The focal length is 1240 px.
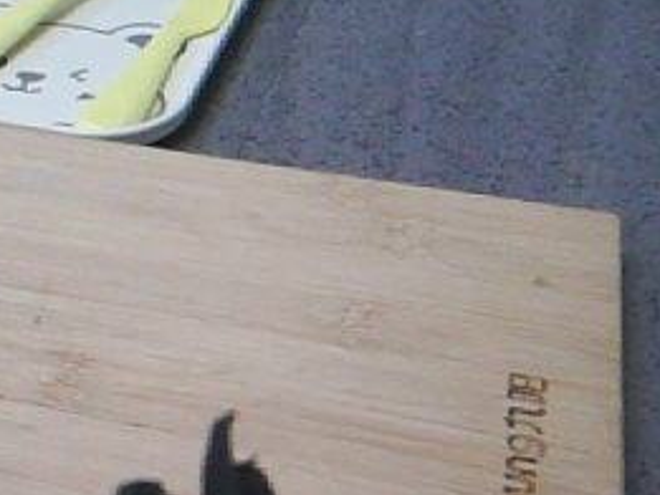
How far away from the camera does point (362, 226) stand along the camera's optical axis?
0.387 metres

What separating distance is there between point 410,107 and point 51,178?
0.493 feet

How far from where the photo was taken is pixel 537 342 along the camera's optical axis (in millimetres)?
349

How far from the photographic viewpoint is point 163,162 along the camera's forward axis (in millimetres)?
408

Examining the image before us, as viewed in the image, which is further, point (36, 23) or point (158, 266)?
point (36, 23)

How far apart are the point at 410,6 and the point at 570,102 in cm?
9.6

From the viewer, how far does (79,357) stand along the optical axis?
330mm

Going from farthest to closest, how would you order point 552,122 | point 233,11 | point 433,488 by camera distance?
point 233,11
point 552,122
point 433,488

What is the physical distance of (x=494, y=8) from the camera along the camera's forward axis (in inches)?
21.85

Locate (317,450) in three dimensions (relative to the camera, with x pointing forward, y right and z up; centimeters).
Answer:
(30.9, -0.3, -5.0)

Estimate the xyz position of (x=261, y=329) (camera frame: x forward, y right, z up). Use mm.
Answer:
(344, -19, -23)

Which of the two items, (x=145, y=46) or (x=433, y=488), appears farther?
(x=145, y=46)

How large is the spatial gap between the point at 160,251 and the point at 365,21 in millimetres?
206

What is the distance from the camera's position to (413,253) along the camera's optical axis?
1.240 ft

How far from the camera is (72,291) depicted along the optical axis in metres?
0.351

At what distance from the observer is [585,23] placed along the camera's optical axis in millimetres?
549

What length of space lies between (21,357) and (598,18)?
0.325 meters

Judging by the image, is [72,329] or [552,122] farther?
[552,122]

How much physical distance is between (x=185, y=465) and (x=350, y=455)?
40 millimetres

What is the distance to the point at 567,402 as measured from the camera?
33.1 cm

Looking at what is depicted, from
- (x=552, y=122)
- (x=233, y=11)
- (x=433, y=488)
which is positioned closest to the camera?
(x=433, y=488)

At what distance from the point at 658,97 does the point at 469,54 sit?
7.5cm

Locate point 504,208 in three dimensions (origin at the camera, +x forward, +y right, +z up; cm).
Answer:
(39.9, 5.4, 1.2)
